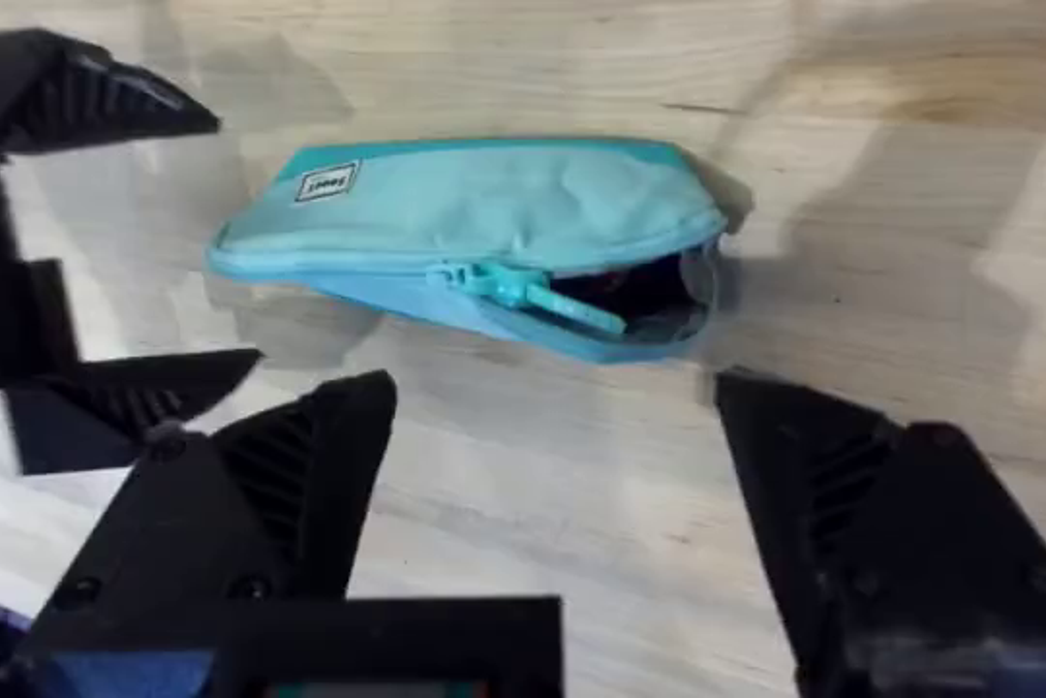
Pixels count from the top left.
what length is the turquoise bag 0.215 m.
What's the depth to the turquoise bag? 0.262 m.
